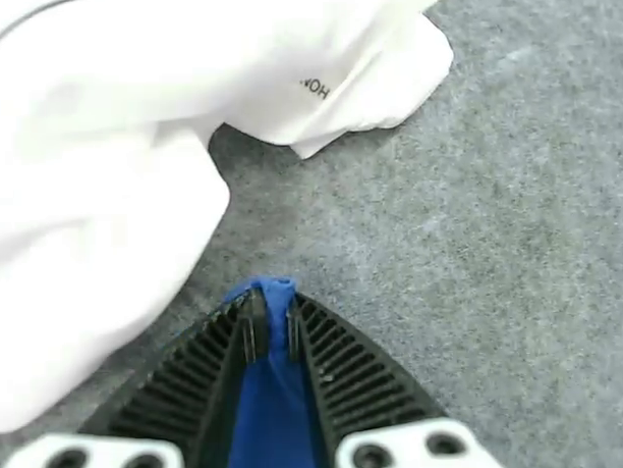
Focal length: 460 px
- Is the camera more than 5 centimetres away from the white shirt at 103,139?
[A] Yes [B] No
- [A] Yes
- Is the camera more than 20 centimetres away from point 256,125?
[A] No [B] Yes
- [A] No
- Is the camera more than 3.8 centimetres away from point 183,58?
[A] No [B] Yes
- [B] Yes
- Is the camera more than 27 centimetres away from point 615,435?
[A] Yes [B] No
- [B] No
